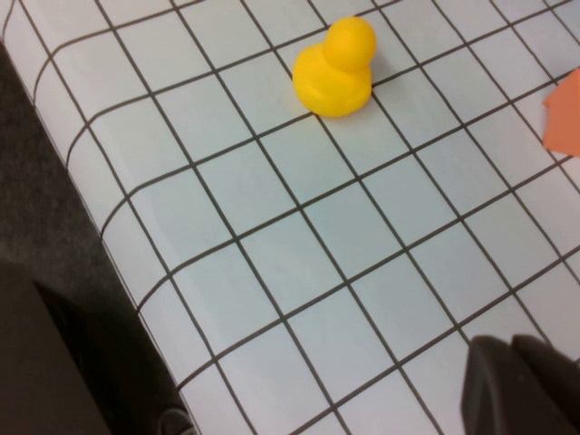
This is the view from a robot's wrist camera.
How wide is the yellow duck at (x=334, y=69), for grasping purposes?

~1.7in.

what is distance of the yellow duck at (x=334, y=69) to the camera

~12.0in.

